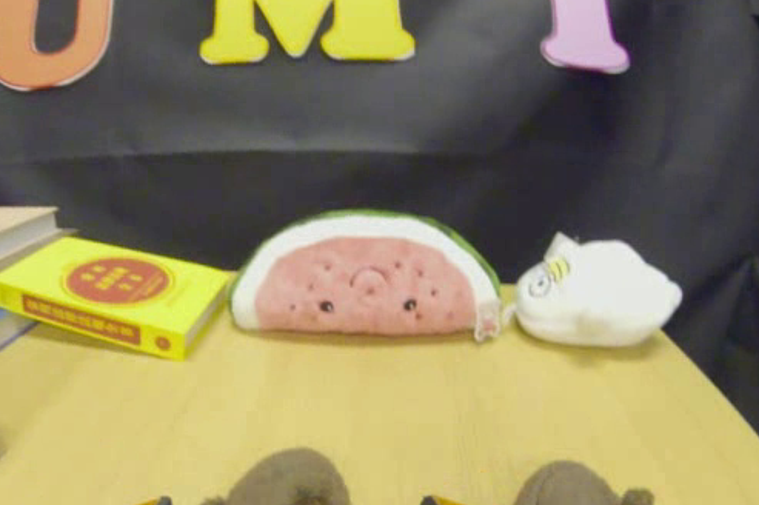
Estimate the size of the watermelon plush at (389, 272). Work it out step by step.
Actual size ≈ 28.7 cm
Opposite edges: (242, 266), (497, 278)
Size in pixels = sqrt((497 - 242)^2 + (278 - 266)^2) = 255 px
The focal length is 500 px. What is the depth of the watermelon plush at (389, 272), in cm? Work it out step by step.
Distance from the camera = focal length * actual size / size in pixels = 500 * 28.7 / 255 = 56.3 cm
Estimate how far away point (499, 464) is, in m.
0.347
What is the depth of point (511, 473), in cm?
33.4
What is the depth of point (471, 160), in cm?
77.2
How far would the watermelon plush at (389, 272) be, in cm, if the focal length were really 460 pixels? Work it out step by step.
Distance from the camera = focal length * actual size / size in pixels = 460 * 28.7 / 255 = 51.8 cm
